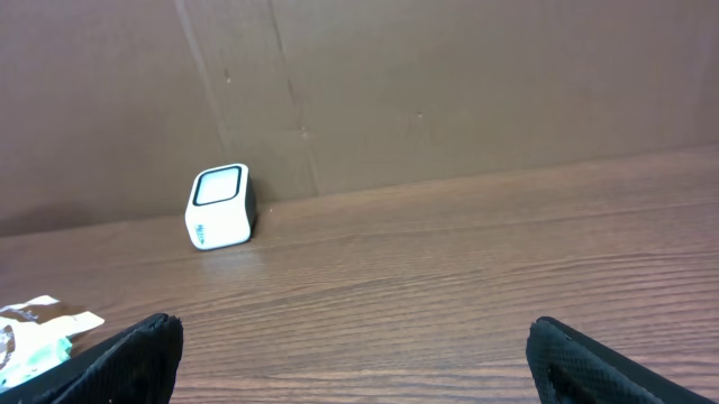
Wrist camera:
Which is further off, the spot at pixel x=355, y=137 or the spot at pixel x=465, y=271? the spot at pixel x=355, y=137
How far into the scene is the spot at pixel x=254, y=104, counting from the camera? 24 inches
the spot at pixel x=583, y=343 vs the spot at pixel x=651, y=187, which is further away the spot at pixel x=651, y=187
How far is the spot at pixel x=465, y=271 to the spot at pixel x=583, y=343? 13 inches
